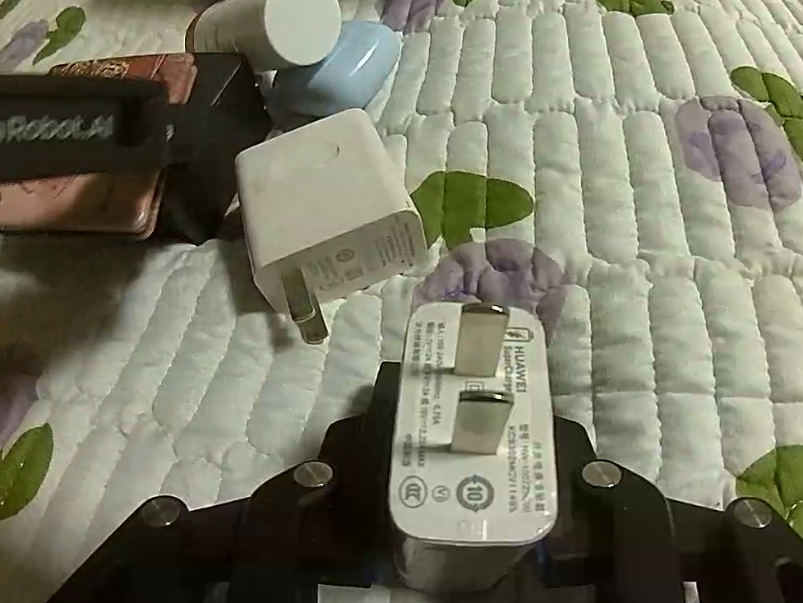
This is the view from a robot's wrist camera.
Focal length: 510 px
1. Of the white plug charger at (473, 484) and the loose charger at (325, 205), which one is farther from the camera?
The loose charger.
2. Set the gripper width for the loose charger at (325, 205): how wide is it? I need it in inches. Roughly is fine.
Around 2 in.
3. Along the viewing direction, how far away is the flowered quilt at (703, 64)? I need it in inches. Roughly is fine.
Around 7 in.
